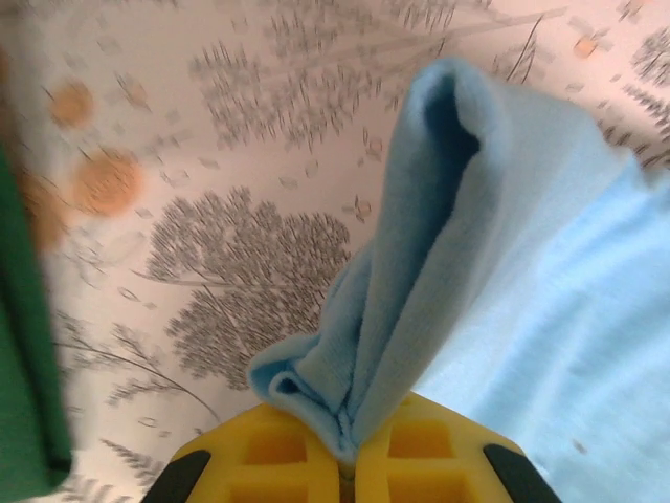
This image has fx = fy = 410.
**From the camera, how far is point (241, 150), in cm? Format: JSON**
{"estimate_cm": 18.3}

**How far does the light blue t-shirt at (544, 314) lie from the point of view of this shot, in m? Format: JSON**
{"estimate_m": 0.174}

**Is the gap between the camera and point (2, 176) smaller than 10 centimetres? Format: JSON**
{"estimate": false}

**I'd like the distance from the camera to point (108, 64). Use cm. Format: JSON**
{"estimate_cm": 18.2}

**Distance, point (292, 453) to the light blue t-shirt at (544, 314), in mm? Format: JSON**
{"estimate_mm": 141}

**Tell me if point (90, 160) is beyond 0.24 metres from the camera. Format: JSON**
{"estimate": false}

